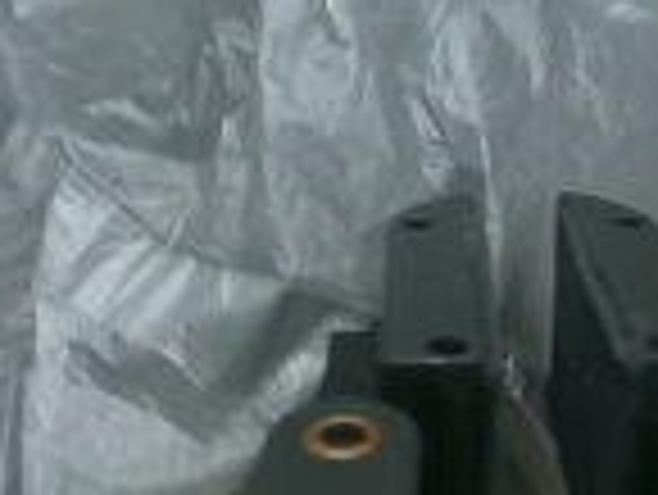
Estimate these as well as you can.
Looking at this photo, what's the depth of pixel <651, 370>?
It's 73 mm away.
What's the range from the camera to pixel <655, 415>?
74 mm from the camera.
Work out how far pixel <655, 415> is from pixel <619, 424>.
3 mm
Report the depth value at pixel <356, 424>.
72 mm.
what depth is pixel <115, 20> at
It's roughly 124 mm from the lens.
